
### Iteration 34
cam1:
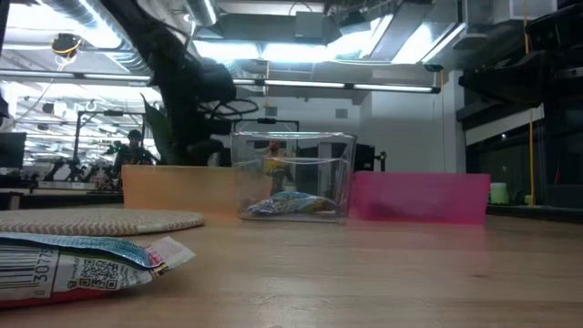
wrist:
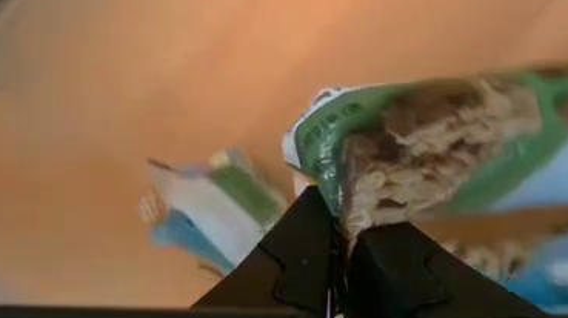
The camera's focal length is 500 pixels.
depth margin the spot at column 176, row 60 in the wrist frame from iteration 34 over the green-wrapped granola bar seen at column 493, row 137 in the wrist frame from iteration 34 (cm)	6.9

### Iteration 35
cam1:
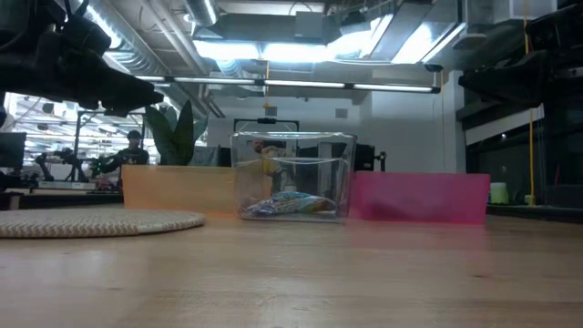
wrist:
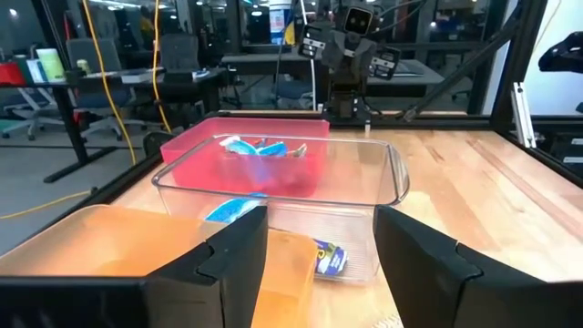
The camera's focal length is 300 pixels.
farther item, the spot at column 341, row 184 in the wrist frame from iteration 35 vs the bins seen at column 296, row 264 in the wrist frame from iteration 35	spot at column 341, row 184 in the wrist frame from iteration 35
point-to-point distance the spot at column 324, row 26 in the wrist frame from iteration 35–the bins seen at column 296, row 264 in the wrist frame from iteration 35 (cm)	43.4
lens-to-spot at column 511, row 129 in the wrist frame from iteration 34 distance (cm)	9.9
